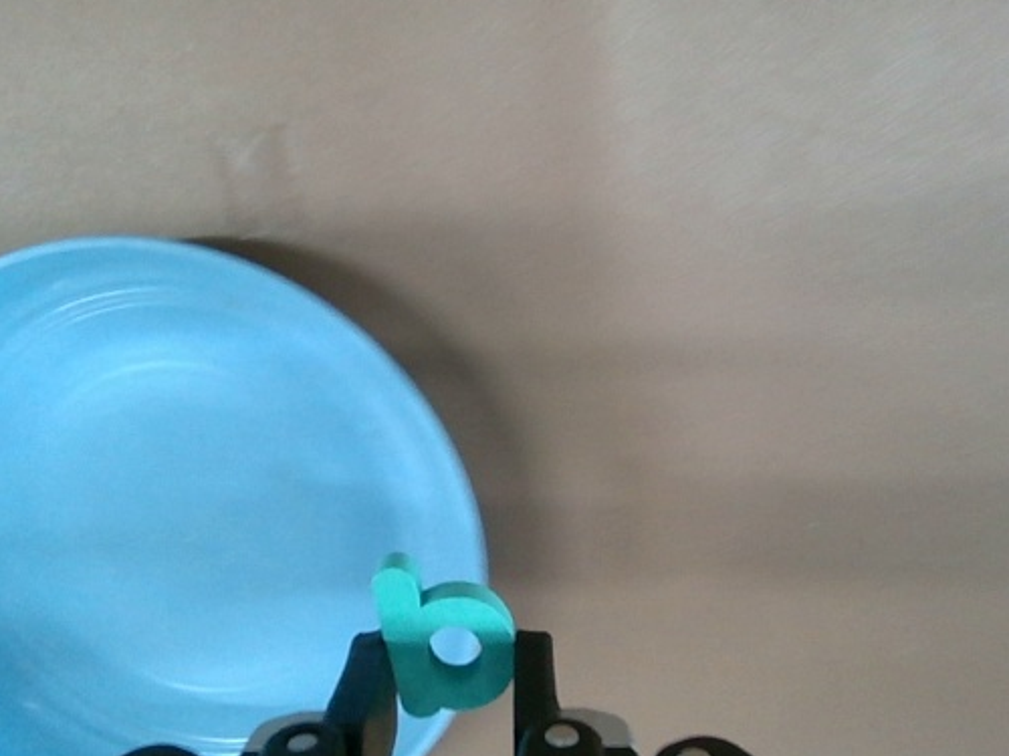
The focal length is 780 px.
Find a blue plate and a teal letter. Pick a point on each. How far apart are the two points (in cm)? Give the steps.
Blue plate: pixel (140, 468), depth ≈ 24.8 cm
Teal letter: pixel (412, 613), depth ≈ 15.1 cm
Offset across the image ≈ 10.0 cm
Depth offset = 24.8 - 15.1 = 9.7 cm
Distance = sqrt(offset across the image^2 + depth offset^2) = sqrt(10.0^2 + 9.7^2) = 13.9 cm
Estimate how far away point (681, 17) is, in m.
0.21
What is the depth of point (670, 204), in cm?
21.9
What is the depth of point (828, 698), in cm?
25.4
